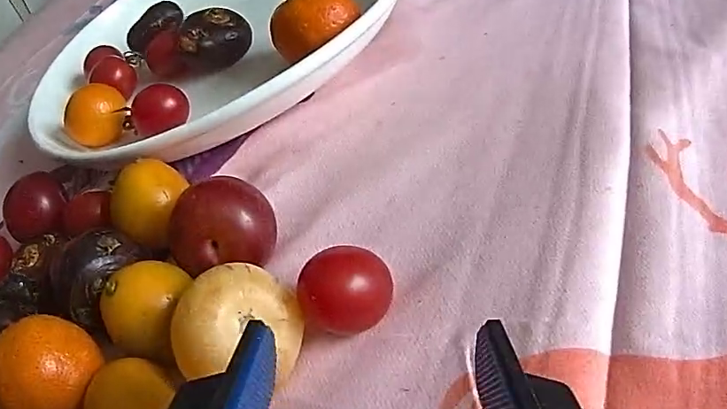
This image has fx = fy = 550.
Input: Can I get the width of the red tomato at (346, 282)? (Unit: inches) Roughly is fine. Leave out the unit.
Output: 1
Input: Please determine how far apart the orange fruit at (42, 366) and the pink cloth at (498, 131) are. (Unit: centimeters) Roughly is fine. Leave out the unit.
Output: 20
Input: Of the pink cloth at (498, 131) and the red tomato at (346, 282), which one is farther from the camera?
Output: pink cloth
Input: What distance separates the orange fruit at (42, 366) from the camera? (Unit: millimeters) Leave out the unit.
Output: 148
